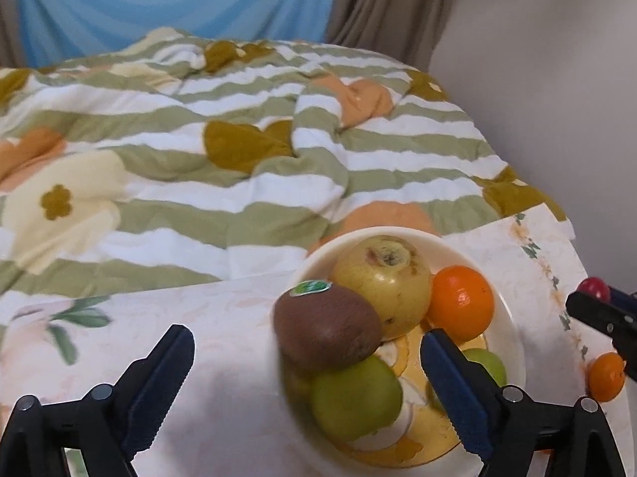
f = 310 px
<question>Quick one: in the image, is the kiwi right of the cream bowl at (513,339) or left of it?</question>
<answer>left</answer>
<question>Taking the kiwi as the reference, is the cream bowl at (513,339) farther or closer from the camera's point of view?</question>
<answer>farther</answer>
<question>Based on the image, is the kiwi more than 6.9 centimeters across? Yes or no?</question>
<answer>no</answer>
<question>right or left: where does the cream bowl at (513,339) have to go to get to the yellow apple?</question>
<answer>left</answer>
